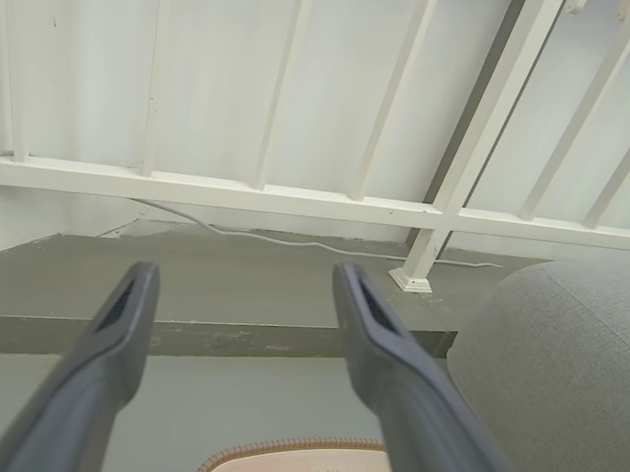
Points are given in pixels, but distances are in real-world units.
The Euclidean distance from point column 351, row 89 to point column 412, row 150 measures 27 cm.
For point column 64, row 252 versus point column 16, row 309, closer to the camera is point column 16, row 309.
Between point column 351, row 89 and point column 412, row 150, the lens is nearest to point column 351, row 89.
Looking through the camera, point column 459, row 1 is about 97 cm away.
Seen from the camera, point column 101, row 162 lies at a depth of 80 cm.
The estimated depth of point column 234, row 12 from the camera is 79 cm.
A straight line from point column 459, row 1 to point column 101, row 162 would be 79 cm long.
